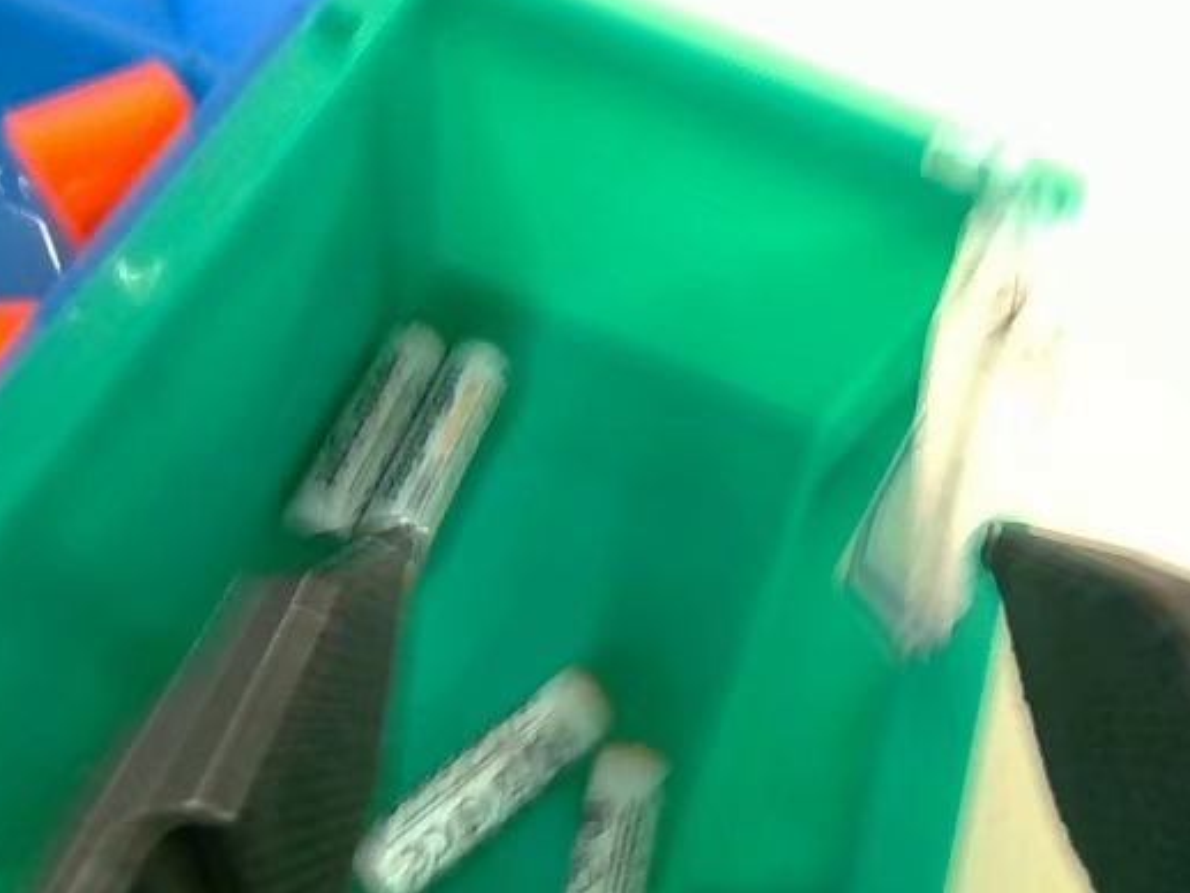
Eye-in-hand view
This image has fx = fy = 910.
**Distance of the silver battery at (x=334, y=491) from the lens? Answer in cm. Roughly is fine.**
Approximately 17 cm

